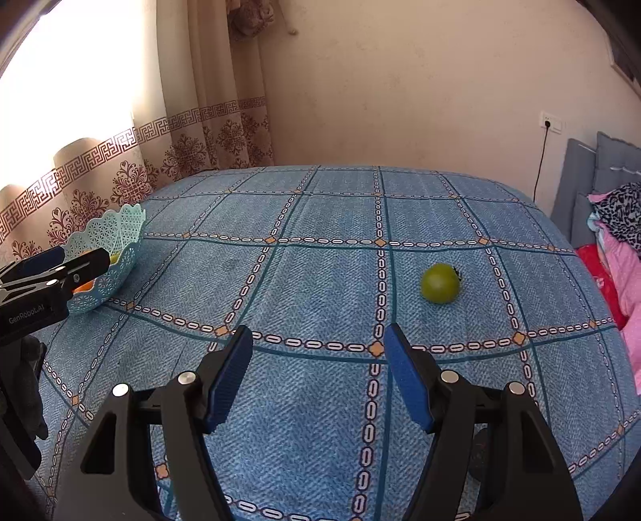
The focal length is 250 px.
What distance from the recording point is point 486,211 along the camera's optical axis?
0.293m

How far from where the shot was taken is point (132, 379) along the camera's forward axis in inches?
5.92

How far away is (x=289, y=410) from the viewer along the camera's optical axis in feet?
0.460

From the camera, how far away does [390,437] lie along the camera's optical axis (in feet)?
0.398

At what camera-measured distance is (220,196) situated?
38.9 cm

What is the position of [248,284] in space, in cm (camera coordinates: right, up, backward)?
(-6.8, -1.9, -23.5)

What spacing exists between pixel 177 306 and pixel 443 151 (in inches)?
49.70

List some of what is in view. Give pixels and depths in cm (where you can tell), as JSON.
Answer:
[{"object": "cord", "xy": [541, 160]}, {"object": "pink bedding", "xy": [621, 273]}, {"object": "basket", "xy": [116, 245], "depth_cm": 29.5}]

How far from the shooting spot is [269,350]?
0.178 meters

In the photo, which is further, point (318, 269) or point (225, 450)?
point (318, 269)

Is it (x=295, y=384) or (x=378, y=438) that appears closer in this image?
(x=378, y=438)

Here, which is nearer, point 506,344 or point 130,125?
point 506,344

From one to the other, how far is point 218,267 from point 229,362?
0.647 ft

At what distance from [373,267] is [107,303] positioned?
1.031 ft

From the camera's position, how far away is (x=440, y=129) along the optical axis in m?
0.954

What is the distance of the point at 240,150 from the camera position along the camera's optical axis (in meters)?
0.838

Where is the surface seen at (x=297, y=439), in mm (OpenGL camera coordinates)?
(-13, -108, -126)

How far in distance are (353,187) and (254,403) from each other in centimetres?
34.6
